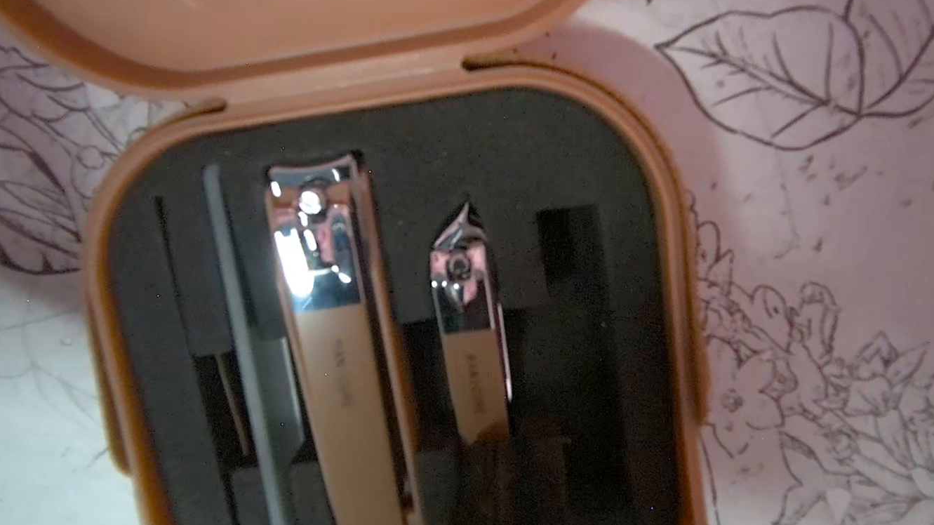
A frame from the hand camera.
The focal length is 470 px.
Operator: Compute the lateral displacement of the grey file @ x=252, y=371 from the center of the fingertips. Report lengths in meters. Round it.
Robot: 0.05 meters to the left or so.
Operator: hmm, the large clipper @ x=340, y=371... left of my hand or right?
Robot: Left!
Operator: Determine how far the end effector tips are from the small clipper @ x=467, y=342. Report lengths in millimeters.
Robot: It measures 28 millimeters.
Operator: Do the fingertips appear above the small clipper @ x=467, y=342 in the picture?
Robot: No.
